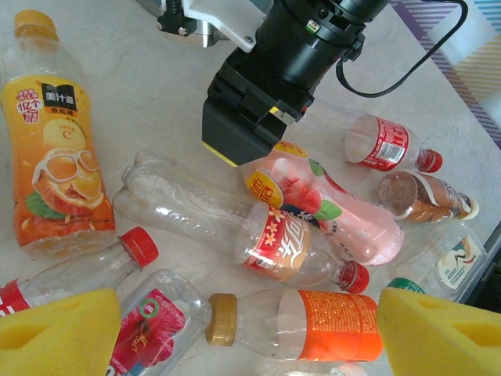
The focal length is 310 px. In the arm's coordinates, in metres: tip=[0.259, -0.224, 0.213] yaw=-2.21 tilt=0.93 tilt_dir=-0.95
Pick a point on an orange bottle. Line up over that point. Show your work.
Orange bottle: at (63, 211)
Spot straight below the gripper: (171, 316)
Offset right in the picture ≈ -0.079 m
Offset up in the picture ≈ 0.065 m
Picture right, in the arm's axes = (cos(yaw), sin(yaw)) = (cos(-2.21), sin(-2.21)) = (-0.597, -0.803)
Picture up, in the arm's axes = (-sin(yaw), cos(yaw)) = (0.803, -0.597)
Move = offset right × picture right + offset up × picture up = -0.079 × (-0.597, -0.803) + 0.065 × (0.803, -0.597) = (0.099, 0.025) m
Goal = tip + move = (0.259, -0.224) + (0.099, 0.025) = (0.358, -0.199) m
Length of the move = √(0.099² + 0.025²) = 0.102 m
Lined up to begin with (within 0.02 m)? 0.102 ≥ 0.02, so no
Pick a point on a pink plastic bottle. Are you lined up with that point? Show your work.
Pink plastic bottle: at (286, 179)
Spot straight below the gripper: (171, 316)
Offset right in the picture ≈ 0.092 m
Offset up in the picture ≈ 0.117 m
Picture right, in the arm's axes = (cos(yaw), sin(yaw)) = (cos(-2.21), sin(-2.21)) = (-0.597, -0.803)
Picture up, in the arm's axes = (-sin(yaw), cos(yaw)) = (0.803, -0.597)
Move = offset right × picture right + offset up × picture up = 0.092 × (-0.597, -0.803) + 0.117 × (0.803, -0.597) = (0.039, -0.144) m
Goal = tip + move = (0.259, -0.224) + (0.039, -0.144) = (0.298, -0.368) m
Length of the move = √(0.039² + (-0.144)²) = 0.149 m
Lined up (within 0.02 m)? 0.149 ≥ 0.02, so no
